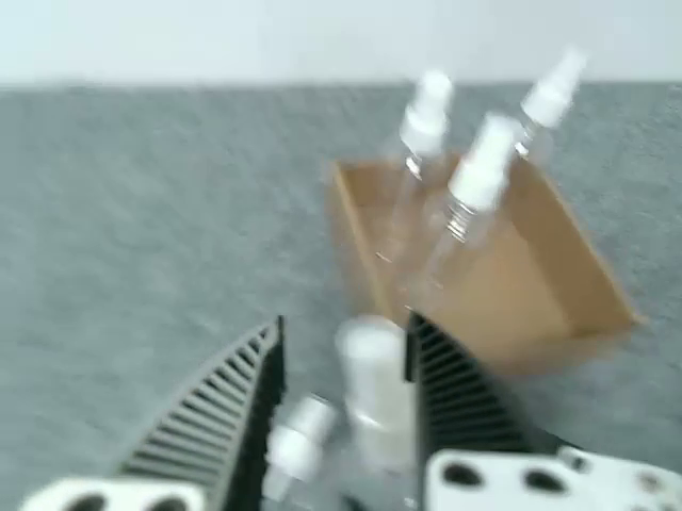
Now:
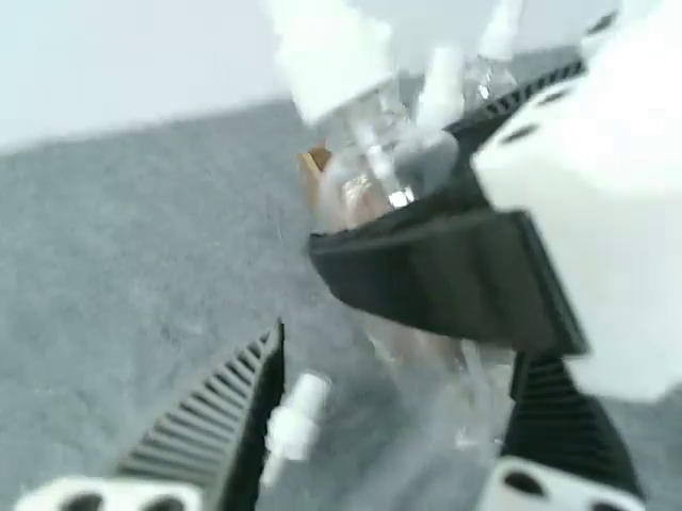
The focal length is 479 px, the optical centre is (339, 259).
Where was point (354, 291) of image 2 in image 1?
moved
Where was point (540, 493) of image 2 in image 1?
on the gripper
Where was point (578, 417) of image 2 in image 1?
on the gripper
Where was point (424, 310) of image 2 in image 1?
on the gripper
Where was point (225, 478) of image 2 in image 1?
on the gripper
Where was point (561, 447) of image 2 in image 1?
on the gripper
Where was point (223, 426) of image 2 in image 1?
on the gripper
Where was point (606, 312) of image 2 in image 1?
out of view
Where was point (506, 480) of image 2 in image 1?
on the gripper
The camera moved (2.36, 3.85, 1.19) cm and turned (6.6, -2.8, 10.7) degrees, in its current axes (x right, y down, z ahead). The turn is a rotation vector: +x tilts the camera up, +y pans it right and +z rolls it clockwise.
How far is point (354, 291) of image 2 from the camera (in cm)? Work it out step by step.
Match in image 1: it moved, so can't triangulate
Depth by eye ≈ 10.4 cm
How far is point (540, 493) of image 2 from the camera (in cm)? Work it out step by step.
Match in image 1: it moves with the camera, so can't triangulate
Depth by eye ≈ 7.1 cm
